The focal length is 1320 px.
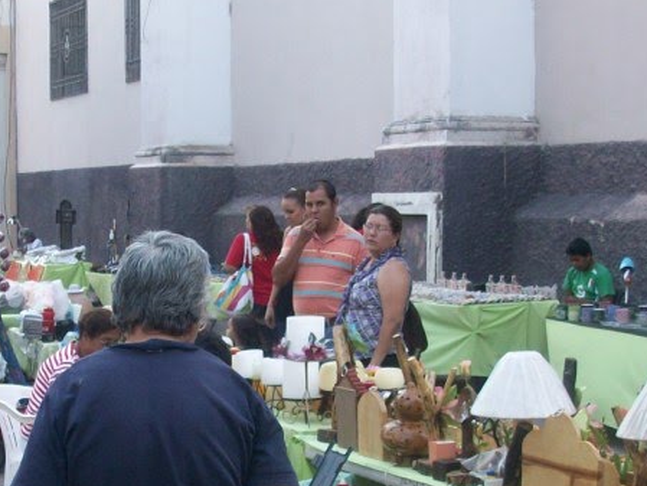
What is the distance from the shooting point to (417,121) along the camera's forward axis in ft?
37.9

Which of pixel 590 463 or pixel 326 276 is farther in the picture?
pixel 326 276

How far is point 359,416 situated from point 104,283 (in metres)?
8.02

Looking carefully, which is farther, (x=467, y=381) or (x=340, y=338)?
(x=340, y=338)

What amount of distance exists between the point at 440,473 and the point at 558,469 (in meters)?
0.65

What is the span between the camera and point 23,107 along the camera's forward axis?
74.4 ft

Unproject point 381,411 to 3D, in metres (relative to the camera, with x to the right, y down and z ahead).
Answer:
(0.21, 0.62, 4.85)

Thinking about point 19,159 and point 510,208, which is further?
point 19,159

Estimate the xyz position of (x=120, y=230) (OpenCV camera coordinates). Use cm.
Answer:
(-284, -18, 1835)

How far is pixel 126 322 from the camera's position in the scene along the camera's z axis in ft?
9.05

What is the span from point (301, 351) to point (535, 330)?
12.2ft

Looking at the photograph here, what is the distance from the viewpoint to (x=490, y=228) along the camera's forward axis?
1125 centimetres

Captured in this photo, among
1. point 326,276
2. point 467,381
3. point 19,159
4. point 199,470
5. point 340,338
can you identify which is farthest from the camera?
point 19,159

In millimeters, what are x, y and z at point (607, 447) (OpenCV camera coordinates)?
(834, 604, 3947)

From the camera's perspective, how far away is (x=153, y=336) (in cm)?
275

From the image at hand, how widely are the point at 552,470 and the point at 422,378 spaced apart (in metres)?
1.06

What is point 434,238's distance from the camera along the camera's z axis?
36.6ft

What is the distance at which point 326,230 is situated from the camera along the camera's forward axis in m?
7.37

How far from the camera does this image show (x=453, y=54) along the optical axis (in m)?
11.2

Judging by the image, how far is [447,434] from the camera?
4715 mm

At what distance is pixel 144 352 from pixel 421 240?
28.5ft

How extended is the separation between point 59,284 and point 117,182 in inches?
318

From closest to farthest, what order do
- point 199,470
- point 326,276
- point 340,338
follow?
1. point 199,470
2. point 340,338
3. point 326,276
